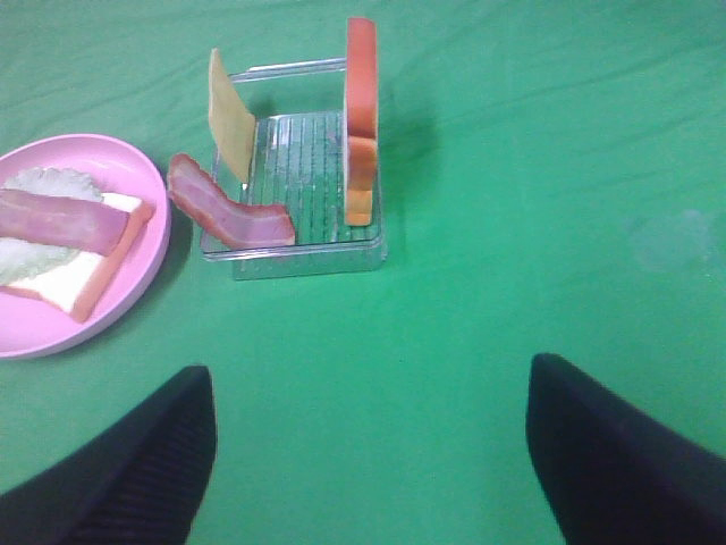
Question: Turned upside down, would this picture show the bacon strip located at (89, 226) on the gripper's right?
Answer: yes

Question: Is the bacon strip closer to the image's left edge than to its right edge?
Answer: yes

Question: Turn this picture through a half turn: is the plate located at (34, 328) then on the left or right of it?
Answer: right

Question: In the picture, is moving to the plate located at (34, 328) from the centre a move towards or away from the left edge?
Answer: towards

